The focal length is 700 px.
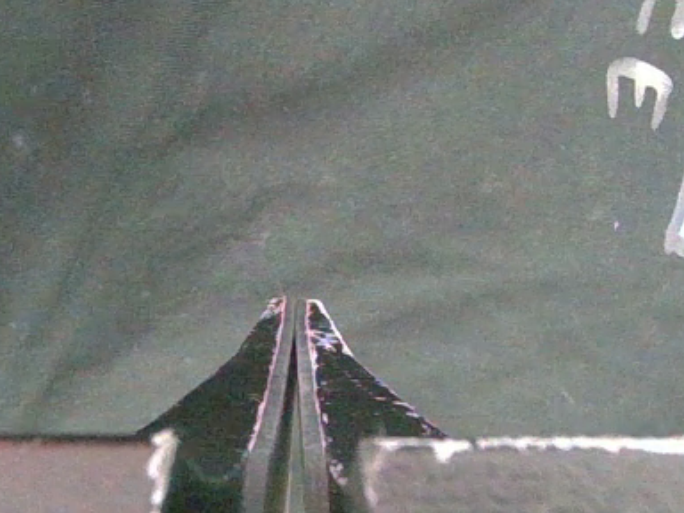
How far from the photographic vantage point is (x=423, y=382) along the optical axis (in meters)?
0.252

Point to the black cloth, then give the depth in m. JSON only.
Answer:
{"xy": [173, 61], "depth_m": 0.183}

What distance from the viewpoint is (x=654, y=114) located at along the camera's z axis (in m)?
0.236

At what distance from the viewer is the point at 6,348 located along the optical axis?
200 millimetres

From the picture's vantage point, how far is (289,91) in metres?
0.196

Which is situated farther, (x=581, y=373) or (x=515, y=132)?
(x=581, y=373)

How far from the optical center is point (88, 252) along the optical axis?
0.196 meters

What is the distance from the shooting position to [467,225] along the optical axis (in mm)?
231

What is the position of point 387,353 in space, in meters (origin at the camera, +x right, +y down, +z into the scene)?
(0.015, 0.033, 0.242)

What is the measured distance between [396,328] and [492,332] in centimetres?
3.7

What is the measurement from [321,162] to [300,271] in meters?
0.035

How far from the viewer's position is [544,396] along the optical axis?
272mm

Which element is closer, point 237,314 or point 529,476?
point 529,476

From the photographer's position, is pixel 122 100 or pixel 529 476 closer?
pixel 529 476

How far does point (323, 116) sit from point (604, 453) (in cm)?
17.6

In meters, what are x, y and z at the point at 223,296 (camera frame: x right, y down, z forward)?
(-0.037, 0.012, 0.215)

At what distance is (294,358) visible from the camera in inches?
4.26

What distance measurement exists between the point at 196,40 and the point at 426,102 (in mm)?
70
